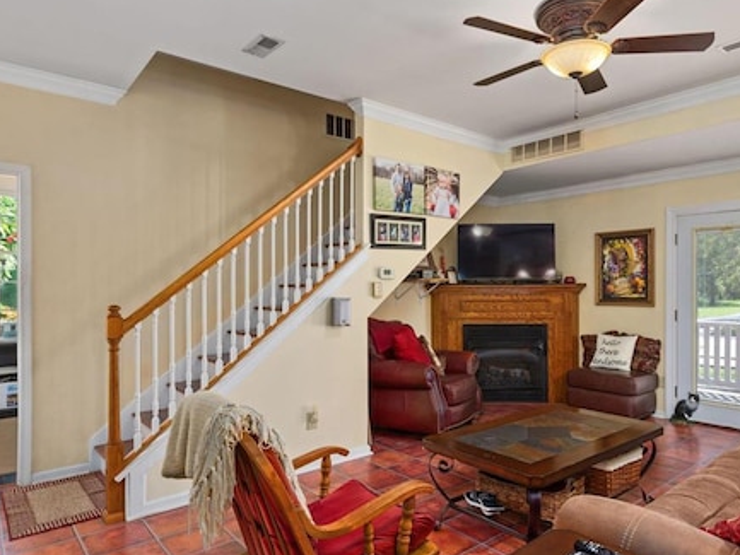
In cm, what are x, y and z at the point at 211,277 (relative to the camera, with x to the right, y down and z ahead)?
(-136, 0, 456)

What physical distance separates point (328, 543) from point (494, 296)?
4.49 m

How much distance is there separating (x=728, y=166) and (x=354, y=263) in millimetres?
3726

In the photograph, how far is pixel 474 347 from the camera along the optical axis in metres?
6.10

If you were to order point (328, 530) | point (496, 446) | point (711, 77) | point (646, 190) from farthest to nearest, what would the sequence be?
1. point (646, 190)
2. point (711, 77)
3. point (496, 446)
4. point (328, 530)

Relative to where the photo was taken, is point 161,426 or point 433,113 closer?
point 161,426

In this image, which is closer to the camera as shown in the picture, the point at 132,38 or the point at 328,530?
the point at 328,530

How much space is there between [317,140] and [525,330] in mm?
3234

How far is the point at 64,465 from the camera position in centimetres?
390

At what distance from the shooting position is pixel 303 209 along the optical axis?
499 centimetres

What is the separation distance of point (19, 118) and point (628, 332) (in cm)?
578

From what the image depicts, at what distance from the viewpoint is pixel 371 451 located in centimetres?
426

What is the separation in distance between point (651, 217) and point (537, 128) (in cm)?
174

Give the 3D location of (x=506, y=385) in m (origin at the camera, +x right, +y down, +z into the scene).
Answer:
(1.68, 1.31, 5.97)

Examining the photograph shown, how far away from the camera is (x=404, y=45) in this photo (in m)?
3.14

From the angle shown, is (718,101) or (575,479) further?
(718,101)

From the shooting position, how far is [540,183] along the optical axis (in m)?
5.81

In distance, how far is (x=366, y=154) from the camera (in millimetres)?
4234

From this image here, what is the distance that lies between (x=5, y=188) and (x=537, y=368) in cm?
631

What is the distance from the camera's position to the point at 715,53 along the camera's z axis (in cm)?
302

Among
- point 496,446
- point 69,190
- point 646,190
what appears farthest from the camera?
point 646,190

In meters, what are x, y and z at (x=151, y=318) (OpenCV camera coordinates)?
(-1.73, 0.33, 4.25)

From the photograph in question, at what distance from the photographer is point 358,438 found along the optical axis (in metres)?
4.18
